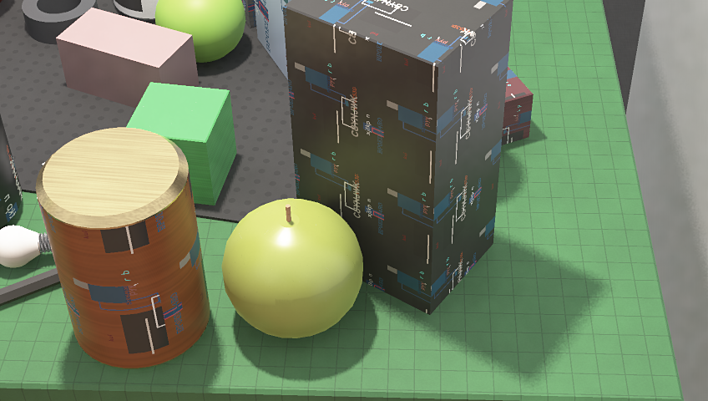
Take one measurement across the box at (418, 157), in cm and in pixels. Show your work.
Real span ~ 11.1 cm
Edges: (294, 157), (499, 157)
Span in the image = 499 - 294 = 205 px
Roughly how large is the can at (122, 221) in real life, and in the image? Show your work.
Real span ~ 12.6 cm
Edges: (98, 131), (162, 364)
Span in the image = sqrt((162 - 98)**2 + (364 - 131)**2) = 242 px
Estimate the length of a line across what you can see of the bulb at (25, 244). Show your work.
Real span ~ 2.0 cm
Edges: (25, 228), (25, 263)
Span in the image = 263 - 228 = 35 px
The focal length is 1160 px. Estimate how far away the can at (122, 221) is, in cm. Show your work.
Distance from the camera = focal length * real span / span in the image = 1160 * 12.6 / 242 = 60.4 cm
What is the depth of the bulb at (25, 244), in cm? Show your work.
Distance from the camera = focal length * real span / span in the image = 1160 * 2.0 / 35 = 66.3 cm
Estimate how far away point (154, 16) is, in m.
0.85
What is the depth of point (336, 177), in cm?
61.6
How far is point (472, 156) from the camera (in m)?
0.60
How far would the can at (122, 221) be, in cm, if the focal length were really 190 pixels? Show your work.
Distance from the camera = focal length * real span / span in the image = 190 * 12.6 / 242 = 9.9 cm
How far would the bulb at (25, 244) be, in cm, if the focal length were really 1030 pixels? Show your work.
Distance from the camera = focal length * real span / span in the image = 1030 * 2.0 / 35 = 58.9 cm
